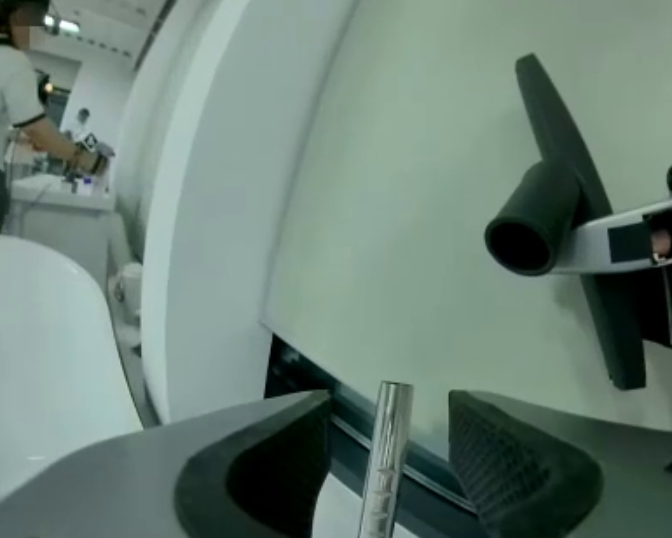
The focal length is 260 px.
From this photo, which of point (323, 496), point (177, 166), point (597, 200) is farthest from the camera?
point (323, 496)

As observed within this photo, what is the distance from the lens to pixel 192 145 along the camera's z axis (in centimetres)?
32.7

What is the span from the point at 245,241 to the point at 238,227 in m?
0.03

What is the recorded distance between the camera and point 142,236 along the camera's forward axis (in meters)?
1.26

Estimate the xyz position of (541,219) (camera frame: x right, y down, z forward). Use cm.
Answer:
(9.1, -2.3, 9.4)

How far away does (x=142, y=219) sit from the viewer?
4.215 feet

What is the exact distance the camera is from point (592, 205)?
0.11m

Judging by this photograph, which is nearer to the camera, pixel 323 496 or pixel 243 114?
pixel 243 114

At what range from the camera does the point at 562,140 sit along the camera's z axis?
125 millimetres

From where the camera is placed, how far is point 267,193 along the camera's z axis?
425 millimetres

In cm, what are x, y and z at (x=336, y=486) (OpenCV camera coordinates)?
(-1.7, 43.1, 44.3)

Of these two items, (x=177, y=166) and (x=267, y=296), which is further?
(x=267, y=296)

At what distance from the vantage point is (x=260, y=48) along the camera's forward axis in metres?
0.33

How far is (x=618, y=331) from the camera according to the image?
0.315ft

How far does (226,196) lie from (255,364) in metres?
0.31

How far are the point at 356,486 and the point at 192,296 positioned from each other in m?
0.47

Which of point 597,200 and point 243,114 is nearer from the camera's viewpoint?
point 597,200

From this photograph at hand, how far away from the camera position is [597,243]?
0.318 feet

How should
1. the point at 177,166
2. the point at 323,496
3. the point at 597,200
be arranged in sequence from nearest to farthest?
the point at 597,200
the point at 177,166
the point at 323,496

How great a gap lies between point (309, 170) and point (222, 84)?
0.18 metres

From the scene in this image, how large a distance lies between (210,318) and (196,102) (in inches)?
12.83

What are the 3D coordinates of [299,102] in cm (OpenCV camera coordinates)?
(-7.0, -27.9, 40.6)
